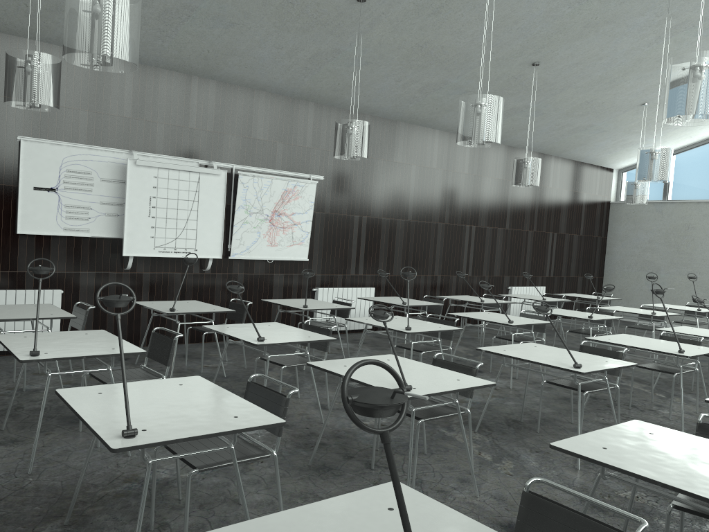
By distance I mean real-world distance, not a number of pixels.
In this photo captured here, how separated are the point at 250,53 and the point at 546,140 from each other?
6178 millimetres

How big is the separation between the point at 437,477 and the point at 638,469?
1723 millimetres

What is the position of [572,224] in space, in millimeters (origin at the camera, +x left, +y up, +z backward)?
(-4467, 842, -12555)

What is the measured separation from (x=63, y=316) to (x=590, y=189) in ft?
35.9

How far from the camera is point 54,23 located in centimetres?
610

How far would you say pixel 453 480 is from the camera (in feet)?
12.2

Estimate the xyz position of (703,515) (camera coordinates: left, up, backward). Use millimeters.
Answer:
(-1417, -1012, -2496)

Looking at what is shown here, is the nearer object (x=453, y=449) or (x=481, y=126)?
(x=453, y=449)

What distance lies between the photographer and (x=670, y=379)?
7087 mm

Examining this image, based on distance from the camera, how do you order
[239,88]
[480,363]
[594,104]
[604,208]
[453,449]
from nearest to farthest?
[480,363] → [453,449] → [239,88] → [594,104] → [604,208]

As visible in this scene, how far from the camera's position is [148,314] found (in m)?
7.24

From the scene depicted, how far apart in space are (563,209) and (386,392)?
1199 cm

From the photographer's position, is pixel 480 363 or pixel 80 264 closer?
pixel 480 363

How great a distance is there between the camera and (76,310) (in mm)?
5539

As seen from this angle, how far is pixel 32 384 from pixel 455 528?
15.6ft

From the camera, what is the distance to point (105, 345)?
390 centimetres

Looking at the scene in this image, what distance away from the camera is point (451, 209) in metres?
10.3

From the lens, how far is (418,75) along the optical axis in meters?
8.07

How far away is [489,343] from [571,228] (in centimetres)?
476

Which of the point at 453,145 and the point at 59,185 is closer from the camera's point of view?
the point at 59,185

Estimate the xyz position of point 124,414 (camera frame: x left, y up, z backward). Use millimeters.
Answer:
(937, -606, -2507)

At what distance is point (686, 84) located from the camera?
3.58 m

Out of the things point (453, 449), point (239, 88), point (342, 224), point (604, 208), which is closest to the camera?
point (453, 449)
